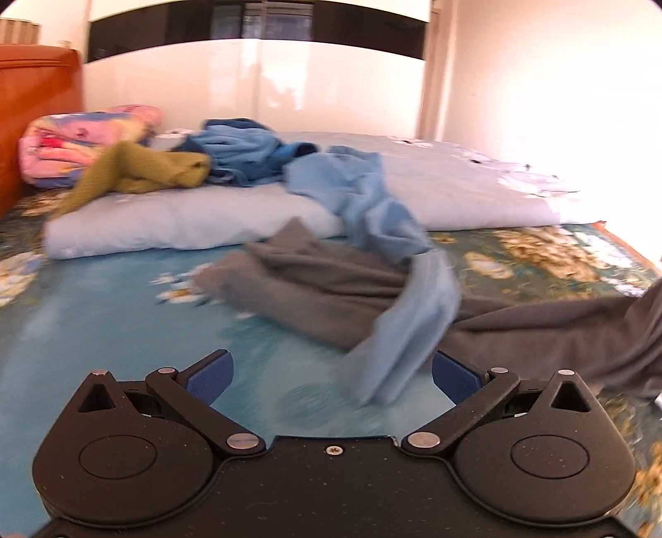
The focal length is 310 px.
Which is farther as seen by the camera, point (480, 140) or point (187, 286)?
point (480, 140)

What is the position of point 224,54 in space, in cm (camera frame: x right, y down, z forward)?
(-60.4, -120.0, 128.1)

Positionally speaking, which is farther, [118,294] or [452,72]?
[452,72]

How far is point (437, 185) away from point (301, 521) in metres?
0.68

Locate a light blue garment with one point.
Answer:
[422,308]

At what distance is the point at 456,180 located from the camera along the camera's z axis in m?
0.69

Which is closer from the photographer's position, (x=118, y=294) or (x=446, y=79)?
(x=118, y=294)

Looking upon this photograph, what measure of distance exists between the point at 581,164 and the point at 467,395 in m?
2.44

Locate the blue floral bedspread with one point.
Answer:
[103, 314]

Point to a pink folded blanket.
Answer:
(78, 140)

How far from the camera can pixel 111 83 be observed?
3.684 ft

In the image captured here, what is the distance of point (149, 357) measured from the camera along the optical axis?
0.26 metres

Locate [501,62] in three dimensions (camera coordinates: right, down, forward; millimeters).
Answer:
(1548, -2000, 2064)

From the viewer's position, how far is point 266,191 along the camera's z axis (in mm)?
483

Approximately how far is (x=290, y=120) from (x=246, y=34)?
23.59 inches

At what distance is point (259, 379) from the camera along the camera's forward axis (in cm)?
25.5

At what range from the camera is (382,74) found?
1.58 metres

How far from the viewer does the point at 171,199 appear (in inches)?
16.84

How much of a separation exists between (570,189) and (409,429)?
1088 mm

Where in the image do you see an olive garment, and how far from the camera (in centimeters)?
(137, 174), 45.0 centimeters

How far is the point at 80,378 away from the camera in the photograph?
0.21 m

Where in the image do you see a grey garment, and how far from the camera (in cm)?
(331, 289), 35.9 cm

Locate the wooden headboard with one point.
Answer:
[32, 103]
